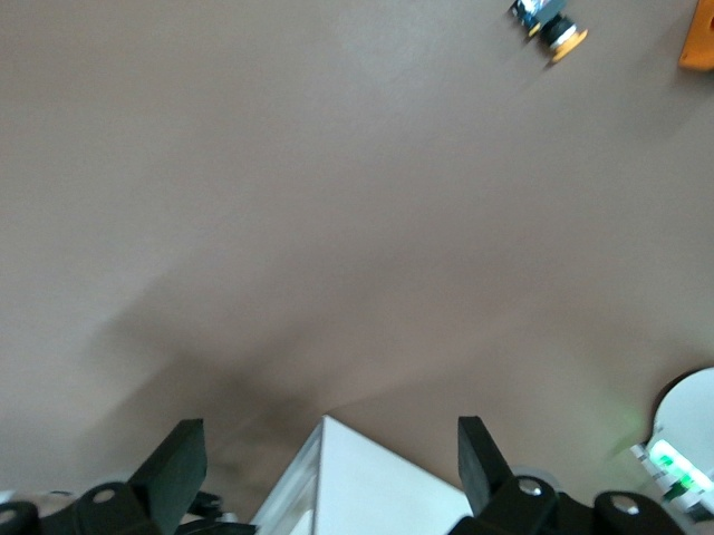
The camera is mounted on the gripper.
- closest to cam between the spot at (196, 119) and the spot at (606, 411)?
- the spot at (196, 119)
- closest to cam between the spot at (271, 401) and the spot at (121, 33)?
- the spot at (121, 33)
- Please report the distance between the lens and the spot at (146, 118).
- 474mm
- Looking at this photo, what's the depth of the spot at (314, 180)?
- 496mm
- Find out if the spot at (398, 224) is farther than 200mm from the camera
Answer yes or no.
- yes
- how far between the spot at (398, 224) and the spot at (146, 118)
- 306mm
